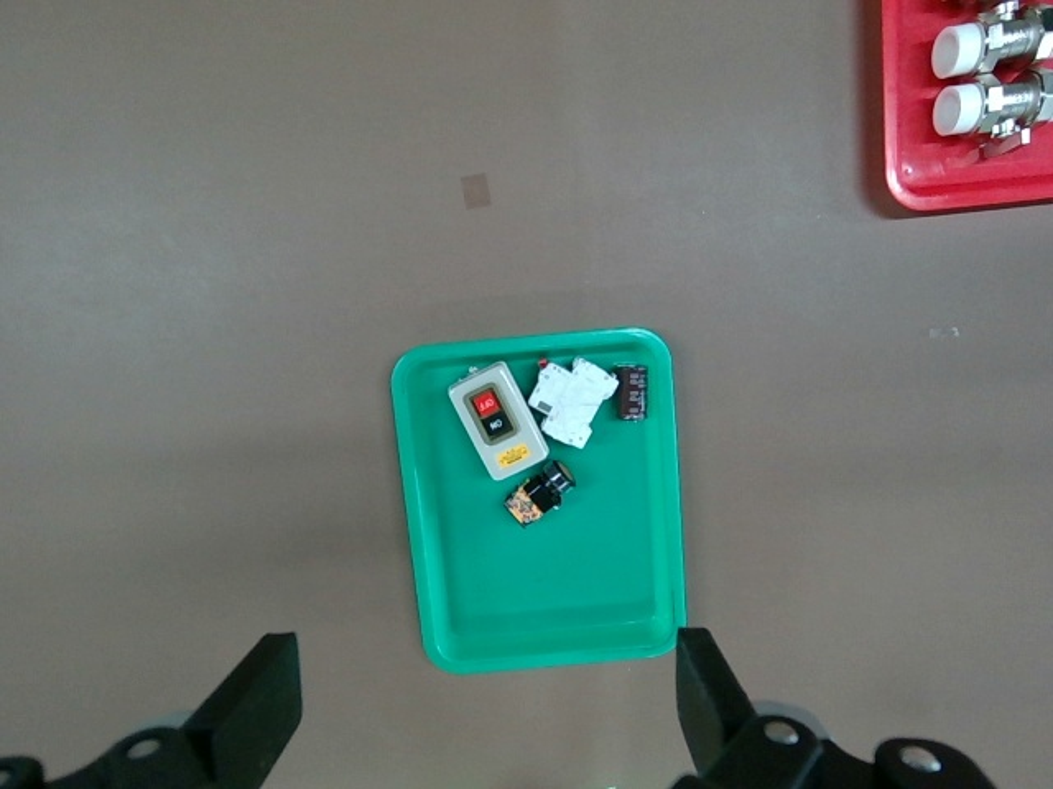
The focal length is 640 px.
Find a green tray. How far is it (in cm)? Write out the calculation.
Pixel: (576, 587)
Edges: (528, 337), (556, 665)
Apparent size = √((556 - 528)² + (665 - 337)²) = 329 px
Actual size ≈ 32.9 cm
Depth = focal length · actual size / apparent size = 640 · 32.9 / 329 = 64.0 cm
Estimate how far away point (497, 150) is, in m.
0.592
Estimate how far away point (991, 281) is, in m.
0.616
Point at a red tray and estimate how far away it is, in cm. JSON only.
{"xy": [933, 173], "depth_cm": 59.6}
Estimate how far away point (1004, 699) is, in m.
0.682
